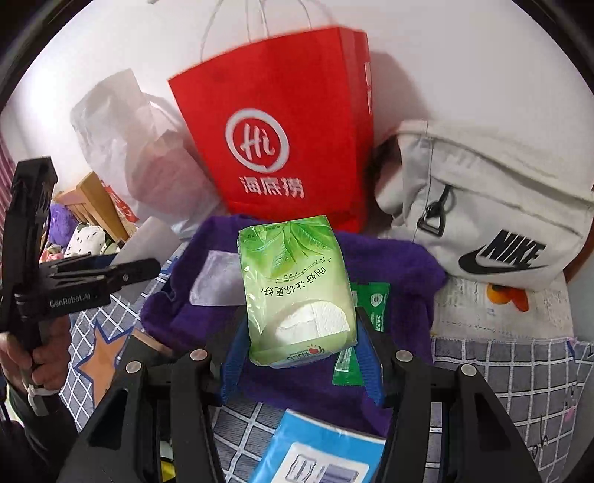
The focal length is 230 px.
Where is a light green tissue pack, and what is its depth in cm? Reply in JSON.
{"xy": [293, 272], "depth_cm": 11.2}
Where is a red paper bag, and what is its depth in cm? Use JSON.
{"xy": [277, 113], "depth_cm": 20.2}
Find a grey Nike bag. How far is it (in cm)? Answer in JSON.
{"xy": [479, 197], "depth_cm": 17.9}
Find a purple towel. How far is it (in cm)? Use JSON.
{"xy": [413, 274], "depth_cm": 24.2}
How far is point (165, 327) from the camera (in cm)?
25.8
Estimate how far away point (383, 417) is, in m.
0.150
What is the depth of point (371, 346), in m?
0.082
